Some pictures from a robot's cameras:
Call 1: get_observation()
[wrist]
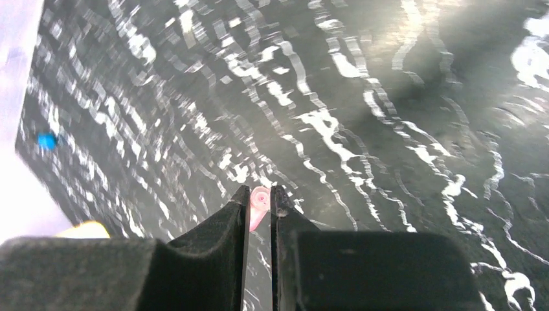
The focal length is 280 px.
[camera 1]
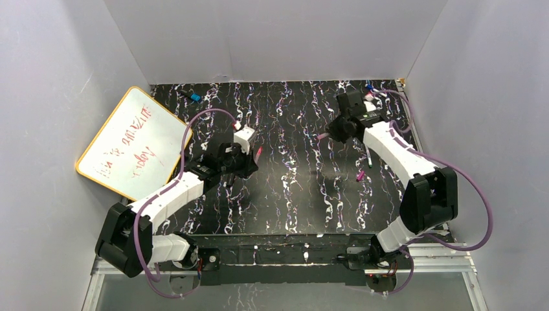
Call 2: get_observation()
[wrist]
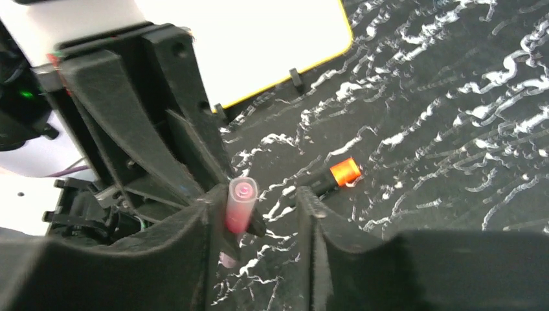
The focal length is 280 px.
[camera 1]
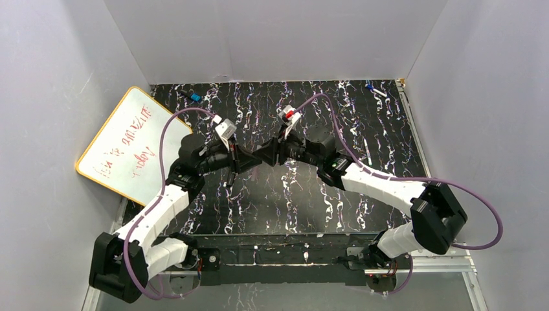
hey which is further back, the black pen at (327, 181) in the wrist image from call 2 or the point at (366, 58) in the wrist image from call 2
The point at (366, 58) in the wrist image from call 2.

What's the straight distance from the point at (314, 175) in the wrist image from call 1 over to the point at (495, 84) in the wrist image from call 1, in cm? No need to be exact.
17 cm.

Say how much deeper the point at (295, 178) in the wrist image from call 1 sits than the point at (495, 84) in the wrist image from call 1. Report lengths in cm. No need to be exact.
12 cm.

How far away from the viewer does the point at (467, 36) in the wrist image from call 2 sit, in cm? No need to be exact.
42 cm.

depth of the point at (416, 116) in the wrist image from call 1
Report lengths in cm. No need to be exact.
23 cm.

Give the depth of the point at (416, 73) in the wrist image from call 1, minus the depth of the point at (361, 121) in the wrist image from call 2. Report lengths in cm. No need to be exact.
-20 cm.

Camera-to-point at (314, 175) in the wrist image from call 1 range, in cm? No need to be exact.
30 cm.

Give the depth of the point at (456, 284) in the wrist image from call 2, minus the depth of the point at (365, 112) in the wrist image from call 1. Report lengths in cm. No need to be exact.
-22 cm.

